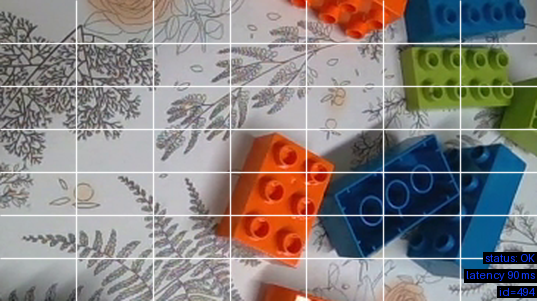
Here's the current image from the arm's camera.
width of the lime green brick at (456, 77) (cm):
3.1
